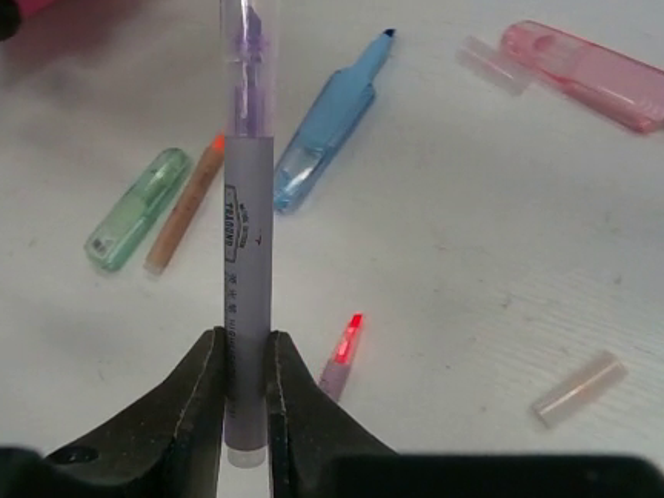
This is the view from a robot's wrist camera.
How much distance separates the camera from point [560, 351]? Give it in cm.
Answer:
27 centimetres
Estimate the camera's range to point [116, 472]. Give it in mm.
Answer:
63 millimetres
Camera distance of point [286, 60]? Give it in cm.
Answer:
36 centimetres
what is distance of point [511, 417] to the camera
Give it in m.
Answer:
0.27 metres
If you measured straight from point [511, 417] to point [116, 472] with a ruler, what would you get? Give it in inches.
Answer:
9 inches
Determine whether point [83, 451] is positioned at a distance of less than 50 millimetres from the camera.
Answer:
No
